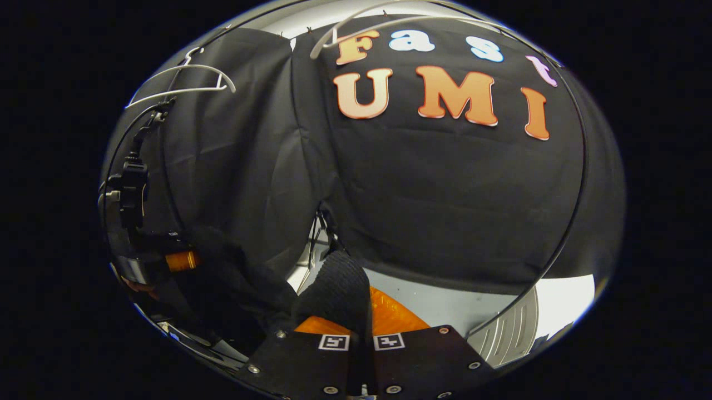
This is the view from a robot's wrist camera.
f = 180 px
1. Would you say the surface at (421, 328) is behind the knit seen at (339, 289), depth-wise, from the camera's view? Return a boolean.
False
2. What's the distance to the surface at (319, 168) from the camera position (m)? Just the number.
1.097
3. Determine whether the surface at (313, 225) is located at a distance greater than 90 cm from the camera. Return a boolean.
True
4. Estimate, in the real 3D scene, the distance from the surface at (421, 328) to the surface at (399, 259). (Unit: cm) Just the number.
108.6
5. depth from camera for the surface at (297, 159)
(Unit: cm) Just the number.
99.8
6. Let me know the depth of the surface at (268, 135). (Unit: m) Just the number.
0.824
